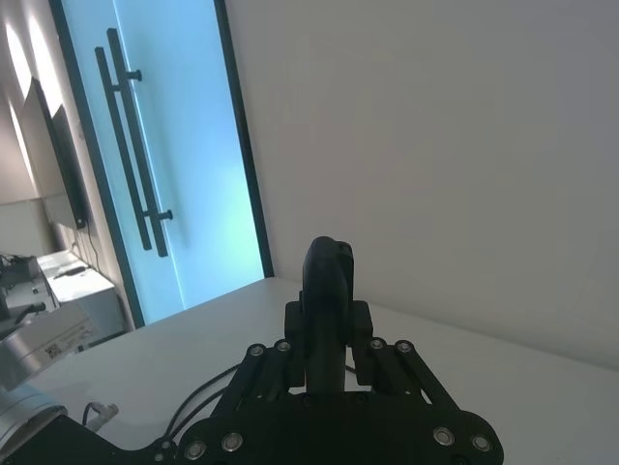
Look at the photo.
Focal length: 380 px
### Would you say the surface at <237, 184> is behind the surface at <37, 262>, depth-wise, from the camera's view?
nope

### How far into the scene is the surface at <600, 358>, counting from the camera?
403 millimetres

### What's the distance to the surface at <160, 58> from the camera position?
1152 millimetres

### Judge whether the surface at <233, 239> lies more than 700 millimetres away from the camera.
yep

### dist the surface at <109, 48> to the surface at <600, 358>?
1624 millimetres

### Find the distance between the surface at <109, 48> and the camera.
1369 millimetres

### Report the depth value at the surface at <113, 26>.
1379 millimetres

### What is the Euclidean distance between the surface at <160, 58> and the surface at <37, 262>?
2636 millimetres

